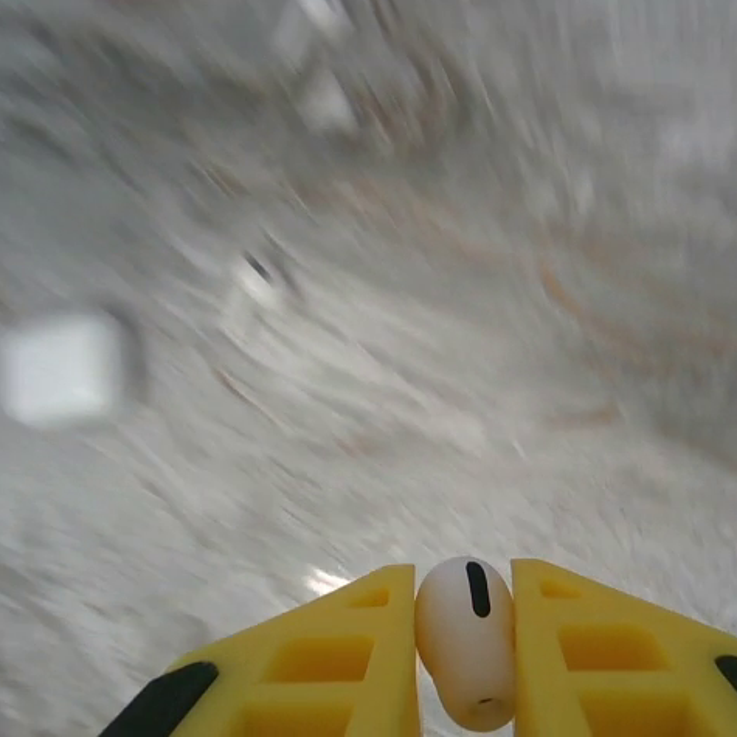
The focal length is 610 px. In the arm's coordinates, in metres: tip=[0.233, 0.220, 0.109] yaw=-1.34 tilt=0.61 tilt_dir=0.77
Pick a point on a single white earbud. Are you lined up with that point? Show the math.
Single white earbud: at (469, 635)
Where the gripper would land, going straight down: (465, 594)
Gap right in the picture ~ 0.005 m
Gap up in the picture ~ -0.002 m
Picture right, in the arm's axes = (cos(yaw), sin(yaw)) = (cos(-1.34), sin(-1.34)) = (0.229, -0.973)
Picture up, in the arm's axes = (-sin(yaw), cos(yaw)) = (0.973, 0.229)
Move = gap right * picture right + gap up * picture up = 0.005 * (0.229, -0.973) + (-0.002) * (0.973, 0.229) = (-0.001, -0.005) m
New position = tip + move = (0.233, 0.220) + (-0.001, -0.005) = (0.232, 0.215) m
Distance to move = sqrt((-0.001)**2 + (-0.005)**2) = 0.005 m
Lined up (within 0.02 m)? 0.005 < 0.02, so yes
